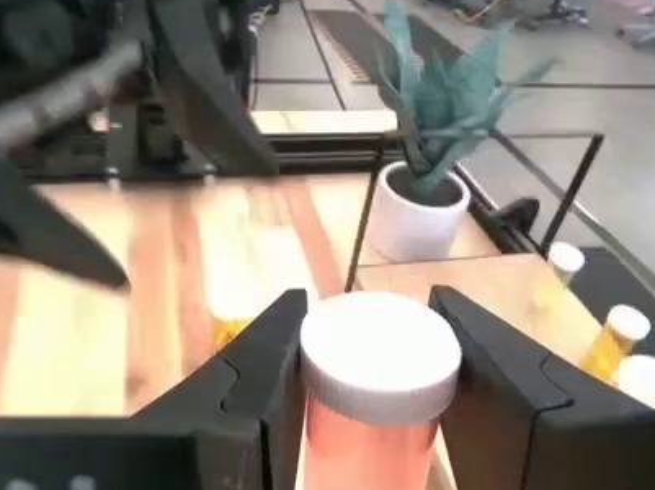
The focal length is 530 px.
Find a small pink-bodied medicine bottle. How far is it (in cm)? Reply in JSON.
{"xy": [379, 342], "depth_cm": 8.2}
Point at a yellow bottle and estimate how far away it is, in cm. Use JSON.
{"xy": [626, 327], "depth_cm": 37.3}
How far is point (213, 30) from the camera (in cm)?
21.2
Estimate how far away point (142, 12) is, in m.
0.205
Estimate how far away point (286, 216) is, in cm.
60.7
